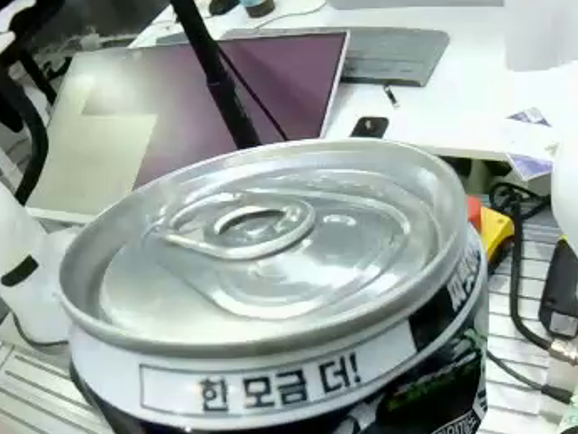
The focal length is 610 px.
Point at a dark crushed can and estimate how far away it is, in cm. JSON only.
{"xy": [277, 305], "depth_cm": 9.2}
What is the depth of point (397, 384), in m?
0.088
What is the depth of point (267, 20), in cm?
101.1
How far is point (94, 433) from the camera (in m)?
0.626
